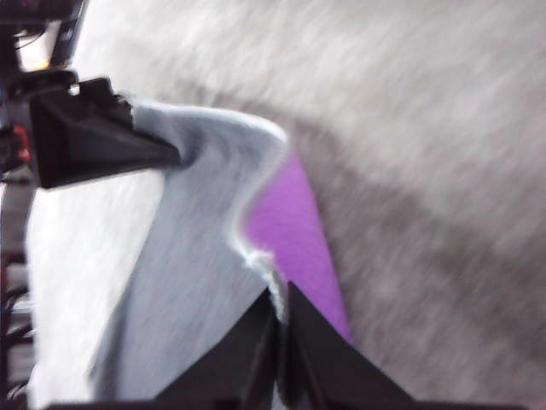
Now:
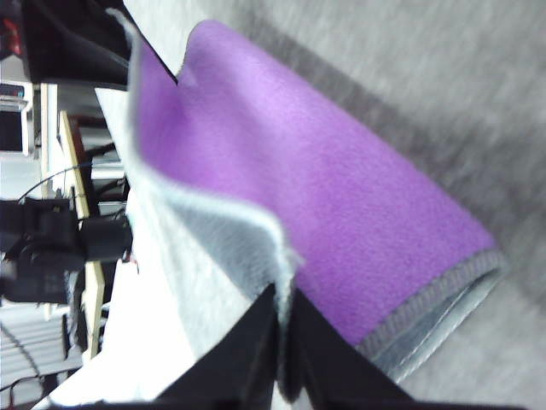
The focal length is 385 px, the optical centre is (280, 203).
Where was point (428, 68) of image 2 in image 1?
hidden
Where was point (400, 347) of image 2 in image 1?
out of view
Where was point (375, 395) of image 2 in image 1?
on the gripper
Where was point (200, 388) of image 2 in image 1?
on the gripper
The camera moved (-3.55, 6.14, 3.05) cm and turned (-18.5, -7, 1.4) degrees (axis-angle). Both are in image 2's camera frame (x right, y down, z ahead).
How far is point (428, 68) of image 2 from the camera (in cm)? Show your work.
In image 1: hidden, so can't triangulate
Estimated depth ≈ 14.7 cm
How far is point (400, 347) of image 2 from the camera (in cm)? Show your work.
In image 1: out of view, so can't triangulate
Estimated depth ≈ 14.1 cm
